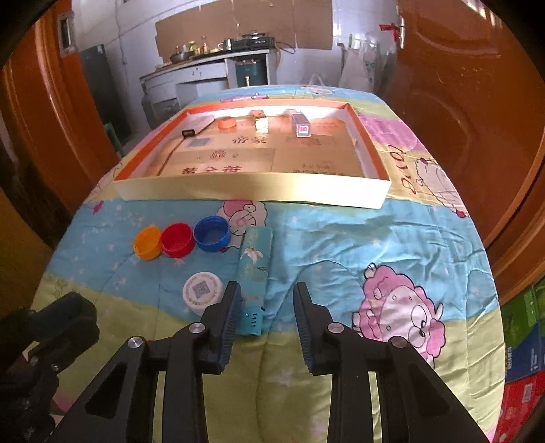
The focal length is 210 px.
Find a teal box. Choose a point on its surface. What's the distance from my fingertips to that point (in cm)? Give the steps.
Where the fingertips would meet: at (270, 291), depth ≈ 12.9 cm
Teal box: at (254, 272), depth ≈ 14.1 cm
Ahead = object depth − fingertip depth = 14.1 − 12.9 = 1.2 cm
Right of the fingertips ≈ -1.1 cm
Down from the fingertips ≈ -1.0 cm
Distance = √(ahead² + right² + down²) = √(1.2² + (-1.1)² + (-1.0)²) = 1.9 cm
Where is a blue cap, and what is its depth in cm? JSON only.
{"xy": [212, 233], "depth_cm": 17.0}
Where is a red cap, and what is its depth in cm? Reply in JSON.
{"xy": [177, 239], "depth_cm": 16.9}
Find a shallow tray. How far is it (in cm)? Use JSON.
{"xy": [252, 193], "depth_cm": 19.0}
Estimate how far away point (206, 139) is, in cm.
27.7
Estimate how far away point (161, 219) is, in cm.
19.4
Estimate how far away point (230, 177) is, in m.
0.18
